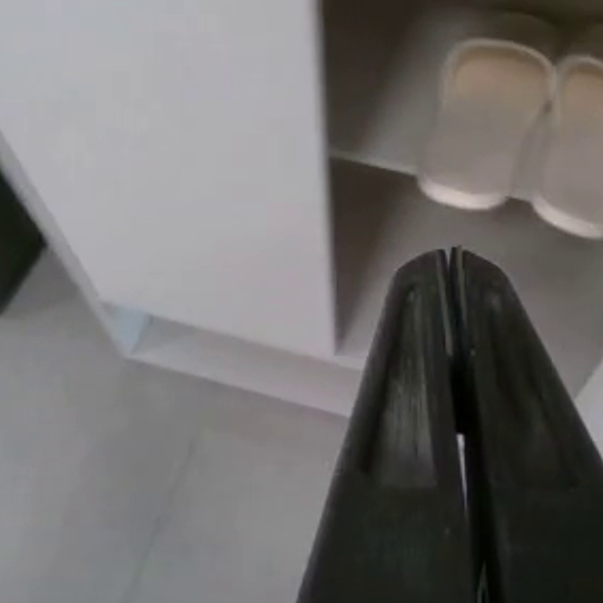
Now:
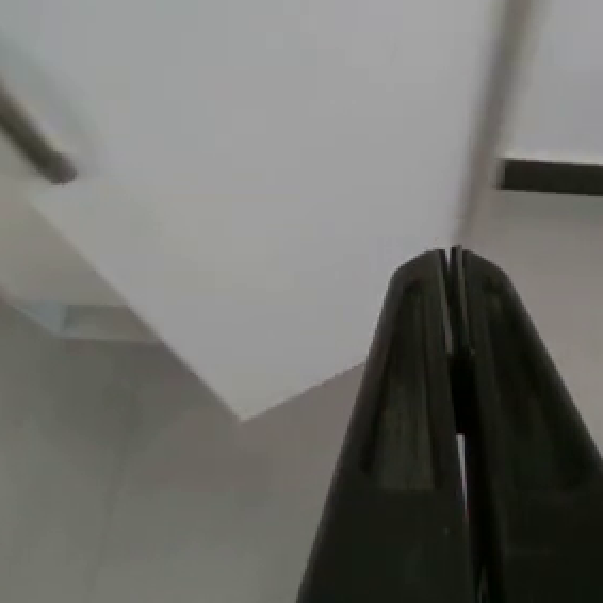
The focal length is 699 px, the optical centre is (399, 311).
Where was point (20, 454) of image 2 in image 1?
[59, 471]
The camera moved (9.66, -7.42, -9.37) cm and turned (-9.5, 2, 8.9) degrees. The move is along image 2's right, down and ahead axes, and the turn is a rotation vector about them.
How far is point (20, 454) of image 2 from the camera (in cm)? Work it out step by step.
Same point in image 1: (59, 471)
Lens distortion: small
With the camera's turn undone = (59, 471) rotated by (9.5, -2, -8.9) degrees = (59, 406)
Disparity in y = 406 - 454 = -48 px
Pixels from centre = 406 - 311 = 95 px
Depth = (focal length · move down - pixels from centre · move ahead) / disparity = (699 · (-7.42) - 95 · (-9.37)) / (-48) = (-5186.58 - (-890.15)) / (-48) = -4296.43 / (-48) = 89.5 cm
